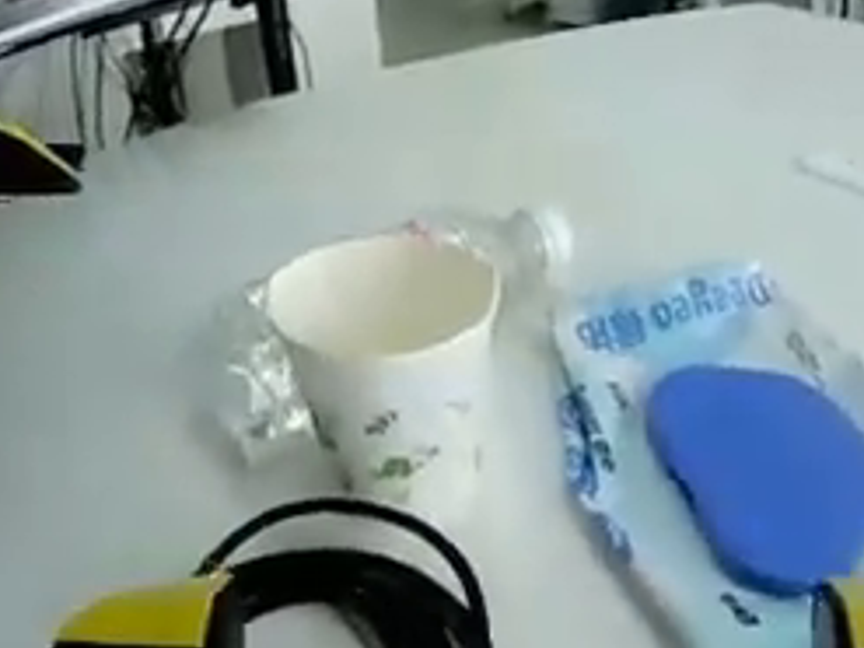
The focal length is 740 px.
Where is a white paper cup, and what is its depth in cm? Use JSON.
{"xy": [383, 316], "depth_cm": 24.8}
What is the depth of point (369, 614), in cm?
19.9
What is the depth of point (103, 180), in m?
0.537
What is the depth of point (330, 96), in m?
0.696
